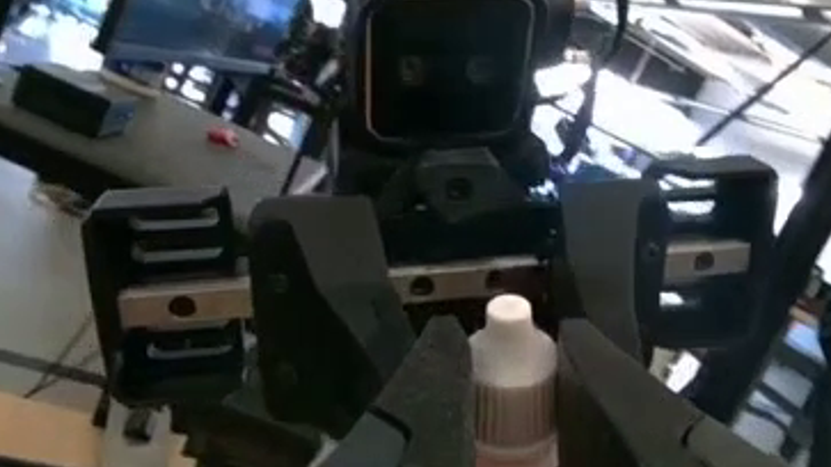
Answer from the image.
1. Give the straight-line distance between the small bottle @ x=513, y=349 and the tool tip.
That's about 1.2 centimeters.
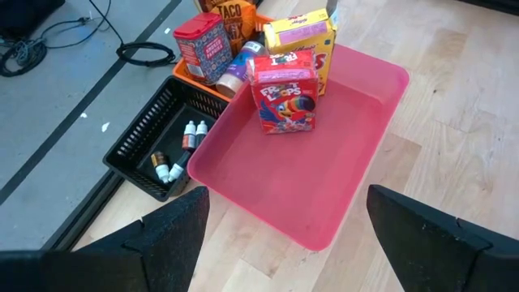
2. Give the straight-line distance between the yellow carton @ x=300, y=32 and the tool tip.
That's about 23.6 centimeters.
